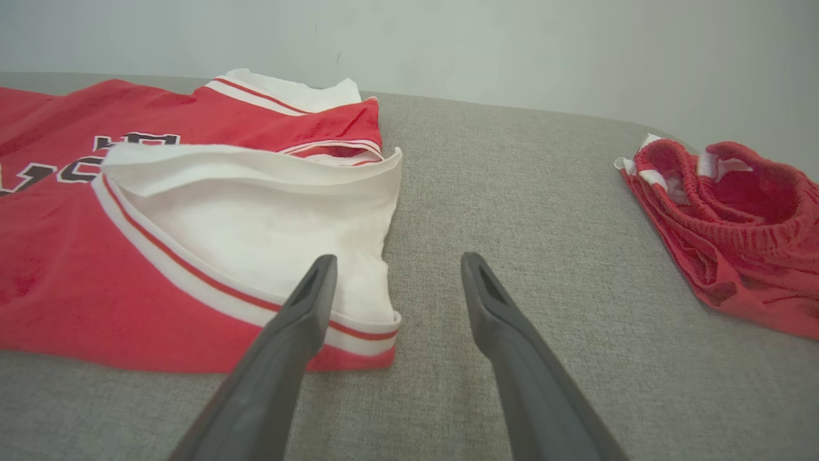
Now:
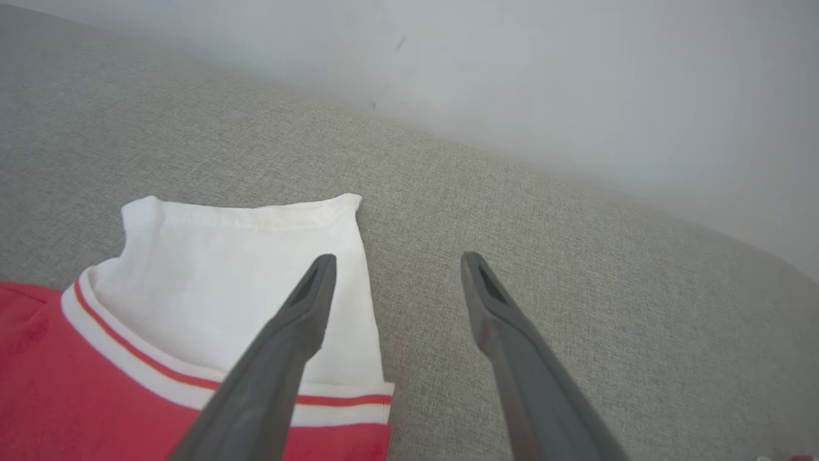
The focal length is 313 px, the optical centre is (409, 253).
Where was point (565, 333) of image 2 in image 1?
[472, 129]
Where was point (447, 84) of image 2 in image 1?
[372, 80]
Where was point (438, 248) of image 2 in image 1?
[383, 108]
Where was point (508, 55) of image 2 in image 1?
[408, 49]
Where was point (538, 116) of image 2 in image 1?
[440, 89]
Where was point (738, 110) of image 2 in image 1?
[560, 50]
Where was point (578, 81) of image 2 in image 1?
[457, 57]
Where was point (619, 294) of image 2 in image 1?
[504, 120]
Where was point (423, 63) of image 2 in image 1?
[352, 68]
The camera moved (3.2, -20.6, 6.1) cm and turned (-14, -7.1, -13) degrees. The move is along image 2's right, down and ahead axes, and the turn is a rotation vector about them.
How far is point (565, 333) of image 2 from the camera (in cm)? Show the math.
Match in image 1: (472, 129)
Lens distortion: small
Without the rotation = (472, 129) rotated by (14, 7.1, 13) degrees = (567, 48)
Shift in y = 48 - 333 = -285 px
Pixels from centre = 48 - 253 = -205 px
Depth = (focal length * move down - pixels from centre * move ahead) / shift = (313 * (-20.6) - (-205) * 6.1) / (-285) = (-6447.8 - (-1250.5)) / (-285) = -5197.3 / (-285) = 18.2 cm
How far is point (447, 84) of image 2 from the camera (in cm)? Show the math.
Match in image 1: (372, 80)
Lens distortion: small
Without the rotation = (372, 80) rotated by (14, 7.1, 13) degrees = (465, -38)
Shift in y = -38 - 84 = -122 px
Pixels from centre = -38 - 253 = -291 px
Depth = (focal length * move down - pixels from centre * move ahead) / shift = (313 * (-20.6) - (-291) * 6.1) / (-122) = (-6447.8 - (-1775.1)) / (-122) = -4672.7 / (-122) = 38.3 cm
